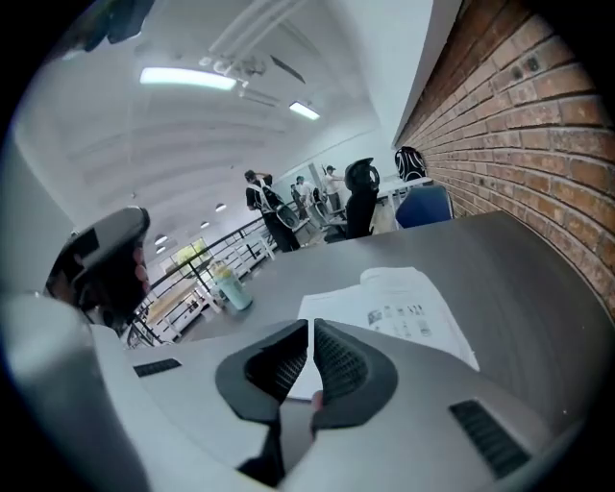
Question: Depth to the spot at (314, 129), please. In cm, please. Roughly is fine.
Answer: around 410 cm

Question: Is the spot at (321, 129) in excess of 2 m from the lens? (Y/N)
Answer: Y

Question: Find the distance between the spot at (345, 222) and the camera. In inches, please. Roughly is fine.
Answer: around 60 in

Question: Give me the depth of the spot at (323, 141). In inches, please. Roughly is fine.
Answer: around 167 in

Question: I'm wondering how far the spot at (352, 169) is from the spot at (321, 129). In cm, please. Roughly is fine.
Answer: around 479 cm

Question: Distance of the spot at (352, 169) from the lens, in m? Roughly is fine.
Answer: around 0.77 m

